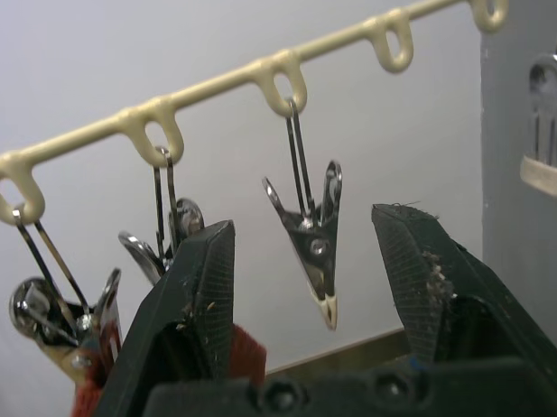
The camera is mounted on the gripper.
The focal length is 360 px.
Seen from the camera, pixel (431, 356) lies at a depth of 7 cm.
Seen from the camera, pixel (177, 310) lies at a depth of 7 cm.
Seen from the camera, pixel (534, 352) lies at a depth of 6 cm.
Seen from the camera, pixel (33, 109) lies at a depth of 52 cm.
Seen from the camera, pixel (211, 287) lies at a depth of 8 cm.
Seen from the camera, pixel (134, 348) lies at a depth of 6 cm.
